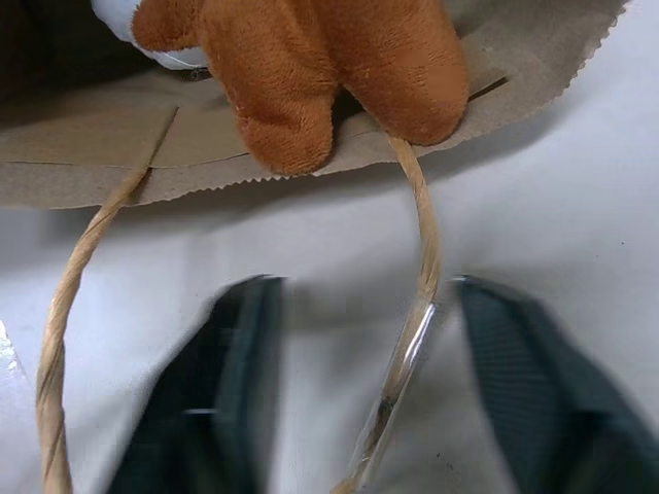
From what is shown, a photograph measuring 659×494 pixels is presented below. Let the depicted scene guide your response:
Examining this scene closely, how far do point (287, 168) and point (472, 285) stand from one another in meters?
0.06

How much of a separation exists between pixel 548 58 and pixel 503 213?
0.05 m

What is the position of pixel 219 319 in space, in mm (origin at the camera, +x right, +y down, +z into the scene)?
(-19, 13, 73)

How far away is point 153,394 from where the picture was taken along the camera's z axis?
62mm

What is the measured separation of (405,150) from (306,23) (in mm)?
43

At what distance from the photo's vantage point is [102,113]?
0.470ft

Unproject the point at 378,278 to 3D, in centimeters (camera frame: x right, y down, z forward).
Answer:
(1.6, 0.9, 11.7)

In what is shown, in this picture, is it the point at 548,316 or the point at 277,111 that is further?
the point at 277,111

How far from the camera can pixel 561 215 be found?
0.402 ft

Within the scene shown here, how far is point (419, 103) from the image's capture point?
0.356 feet

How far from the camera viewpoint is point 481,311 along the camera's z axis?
0.286 ft

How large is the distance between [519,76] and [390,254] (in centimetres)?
6.4

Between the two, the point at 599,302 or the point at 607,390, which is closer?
the point at 607,390

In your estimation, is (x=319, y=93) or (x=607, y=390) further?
(x=319, y=93)

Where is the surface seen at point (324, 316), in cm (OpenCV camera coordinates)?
(0.0, 2.0, 11.4)

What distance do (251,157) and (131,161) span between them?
3.5 centimetres

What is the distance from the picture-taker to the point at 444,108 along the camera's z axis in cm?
10.9

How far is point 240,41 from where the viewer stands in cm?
10.0

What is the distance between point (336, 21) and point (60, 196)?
0.285 ft

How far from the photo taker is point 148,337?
0.12 metres

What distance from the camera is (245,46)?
10.0 centimetres
